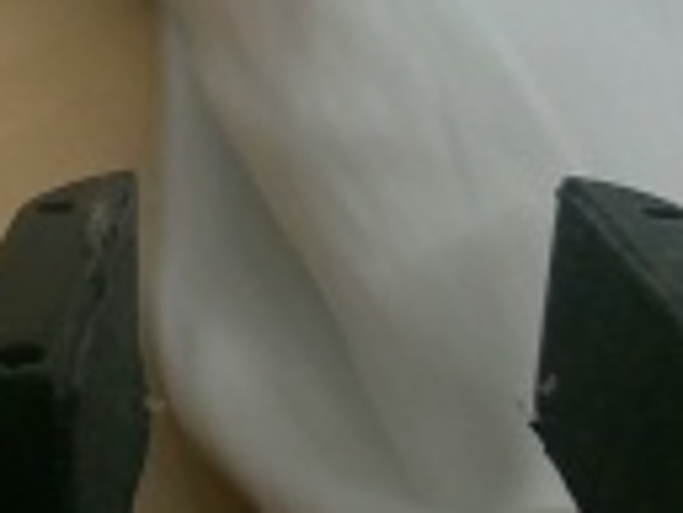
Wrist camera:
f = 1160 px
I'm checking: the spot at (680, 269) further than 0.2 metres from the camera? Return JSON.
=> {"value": false}
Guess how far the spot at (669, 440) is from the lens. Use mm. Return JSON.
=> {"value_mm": 85}
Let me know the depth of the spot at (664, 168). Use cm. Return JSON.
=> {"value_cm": 18.2}
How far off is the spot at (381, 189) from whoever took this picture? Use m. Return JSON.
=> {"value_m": 0.158}
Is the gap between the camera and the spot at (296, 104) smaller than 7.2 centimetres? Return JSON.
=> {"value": false}
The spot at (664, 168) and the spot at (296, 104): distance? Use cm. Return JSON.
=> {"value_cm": 5.9}
